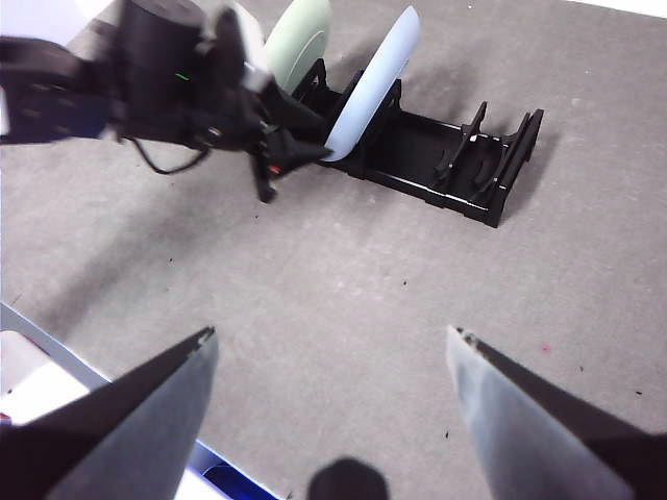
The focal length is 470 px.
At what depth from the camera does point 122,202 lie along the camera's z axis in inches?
26.09

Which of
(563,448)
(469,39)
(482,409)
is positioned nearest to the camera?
(563,448)

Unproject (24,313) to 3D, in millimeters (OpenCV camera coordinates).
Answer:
(-403, 82, 599)

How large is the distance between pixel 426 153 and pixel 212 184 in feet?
0.971

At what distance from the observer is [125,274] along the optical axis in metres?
0.604

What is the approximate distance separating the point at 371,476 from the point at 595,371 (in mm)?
240

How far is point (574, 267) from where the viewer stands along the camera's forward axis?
0.516 metres

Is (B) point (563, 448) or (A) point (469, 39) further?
(A) point (469, 39)

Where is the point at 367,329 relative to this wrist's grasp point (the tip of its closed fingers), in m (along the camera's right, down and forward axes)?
(0.028, 0.064, 0.386)

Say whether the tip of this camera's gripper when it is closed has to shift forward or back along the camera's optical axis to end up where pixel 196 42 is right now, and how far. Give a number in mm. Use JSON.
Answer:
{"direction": "forward", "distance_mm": 222}

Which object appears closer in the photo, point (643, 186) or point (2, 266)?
point (643, 186)

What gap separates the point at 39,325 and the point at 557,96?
72.9 cm

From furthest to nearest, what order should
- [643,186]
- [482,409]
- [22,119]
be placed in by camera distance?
1. [643,186]
2. [22,119]
3. [482,409]

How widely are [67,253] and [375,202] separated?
419 mm

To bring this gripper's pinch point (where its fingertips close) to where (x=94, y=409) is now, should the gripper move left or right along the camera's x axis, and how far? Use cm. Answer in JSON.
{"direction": "left", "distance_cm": 4.3}

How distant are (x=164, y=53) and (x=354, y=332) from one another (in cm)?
32.8

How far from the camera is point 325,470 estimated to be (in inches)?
16.92

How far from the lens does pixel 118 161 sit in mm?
702

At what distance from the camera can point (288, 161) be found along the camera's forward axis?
1.504 feet

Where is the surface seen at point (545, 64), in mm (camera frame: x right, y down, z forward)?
(285, -258, 661)

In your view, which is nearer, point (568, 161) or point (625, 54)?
point (568, 161)

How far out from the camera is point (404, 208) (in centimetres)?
58.7

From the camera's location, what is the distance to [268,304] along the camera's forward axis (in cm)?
55.2

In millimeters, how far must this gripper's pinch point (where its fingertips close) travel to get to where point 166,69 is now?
309

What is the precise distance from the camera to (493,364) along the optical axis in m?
0.108

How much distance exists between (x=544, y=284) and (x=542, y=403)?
459mm

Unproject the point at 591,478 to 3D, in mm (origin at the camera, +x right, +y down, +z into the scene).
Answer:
(40, 37, 75)
